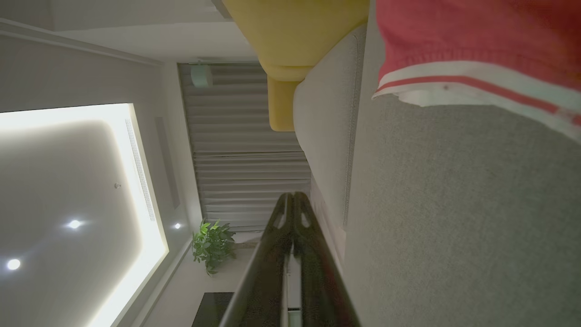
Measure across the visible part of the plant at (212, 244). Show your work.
Real size: about 69.5 cm
Edge pixels: (194, 259), (229, 231)
Size in pixels = sqrt((229 - 194)^2 + (259 - 231)^2) = 45 px
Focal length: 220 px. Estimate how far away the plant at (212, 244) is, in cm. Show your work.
Depth = focal length * real size / size in pixels = 220 * 69.5 / 45 = 339.8 cm
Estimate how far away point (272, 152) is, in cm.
385.6
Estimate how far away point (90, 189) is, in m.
2.156
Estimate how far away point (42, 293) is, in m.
1.661
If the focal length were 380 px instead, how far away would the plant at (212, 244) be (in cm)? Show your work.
Depth = focal length * real size / size in pixels = 380 * 69.5 / 45 = 586.9 cm
